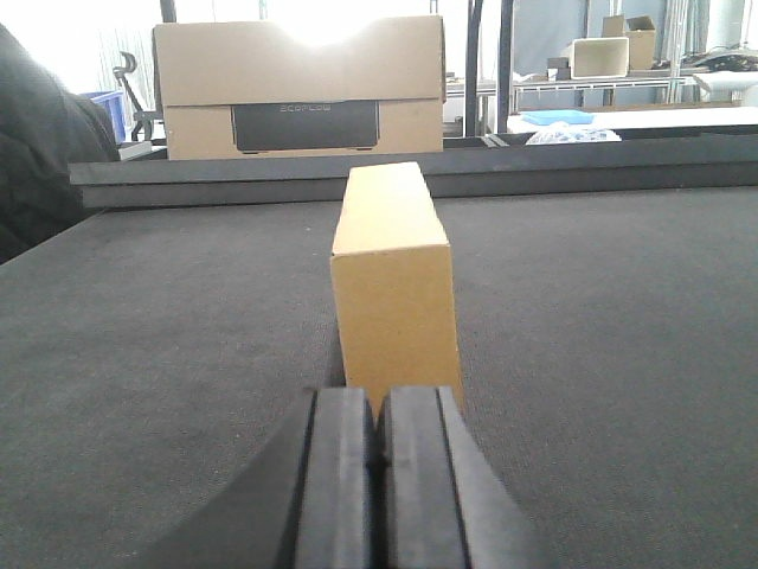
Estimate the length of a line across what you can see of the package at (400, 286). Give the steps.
Actual size: about 5.5 cm
Opposite edges: (334, 295), (453, 280)
Apparent size = sqrt((453 - 334)^2 + (295 - 280)^2) = 120 px
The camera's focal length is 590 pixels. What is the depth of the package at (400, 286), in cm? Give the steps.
Depth = focal length * actual size / apparent size = 590 * 5.5 / 120 = 27.0 cm
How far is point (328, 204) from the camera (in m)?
0.977
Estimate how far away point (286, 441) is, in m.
0.099
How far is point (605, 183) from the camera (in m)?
0.988
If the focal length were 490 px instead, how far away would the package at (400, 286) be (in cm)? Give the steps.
Depth = focal length * actual size / apparent size = 490 * 5.5 / 120 = 22.5 cm
